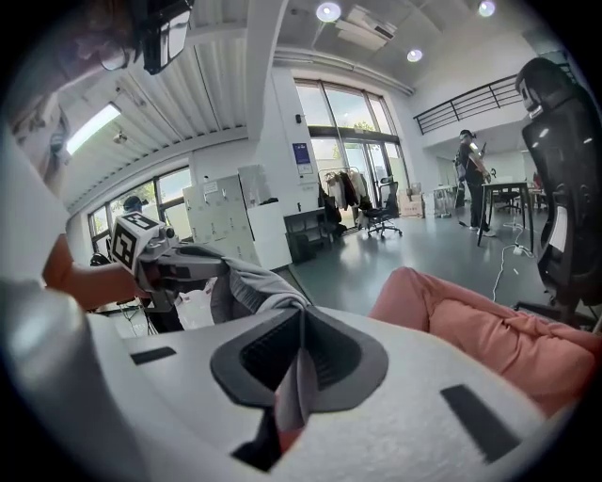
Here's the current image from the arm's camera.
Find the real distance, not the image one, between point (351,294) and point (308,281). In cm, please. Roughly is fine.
It comes to 58 cm.
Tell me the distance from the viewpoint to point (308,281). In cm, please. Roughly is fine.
About 166 cm.
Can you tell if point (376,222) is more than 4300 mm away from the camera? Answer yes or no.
no
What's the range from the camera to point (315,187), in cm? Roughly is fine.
I'd estimate 280 cm.
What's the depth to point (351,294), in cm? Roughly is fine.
About 121 cm from the camera.
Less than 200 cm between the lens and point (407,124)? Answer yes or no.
no
